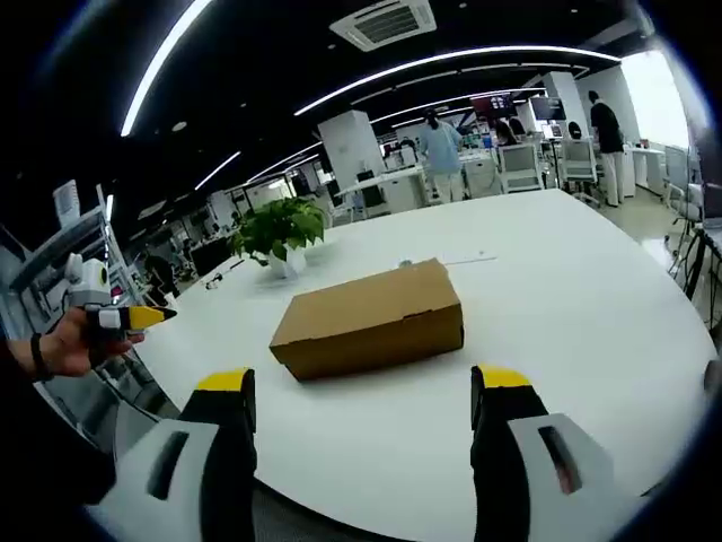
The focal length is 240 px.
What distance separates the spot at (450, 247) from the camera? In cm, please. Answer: Approximately 65.1 cm.
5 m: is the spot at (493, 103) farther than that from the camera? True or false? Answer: false
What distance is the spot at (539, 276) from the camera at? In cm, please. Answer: Somewhere near 39.6 cm.
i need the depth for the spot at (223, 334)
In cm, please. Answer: The spot at (223, 334) sits about 62.8 cm away.
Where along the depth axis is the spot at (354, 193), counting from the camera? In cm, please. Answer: Close to 469.2 cm.
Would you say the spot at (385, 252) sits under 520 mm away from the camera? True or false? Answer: false
